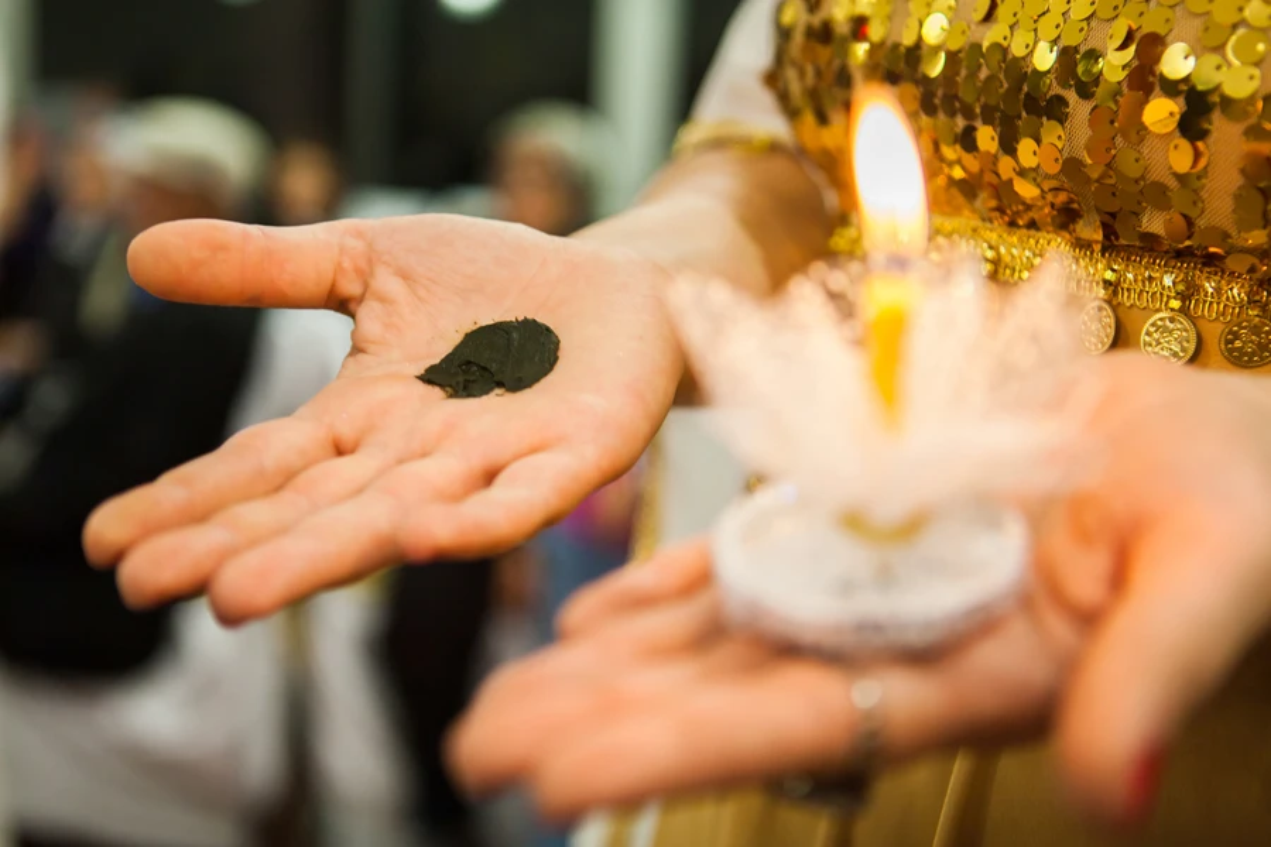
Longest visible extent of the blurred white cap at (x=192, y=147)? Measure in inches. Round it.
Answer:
8 inches.
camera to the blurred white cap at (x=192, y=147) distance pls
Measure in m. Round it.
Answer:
2.03 metres.
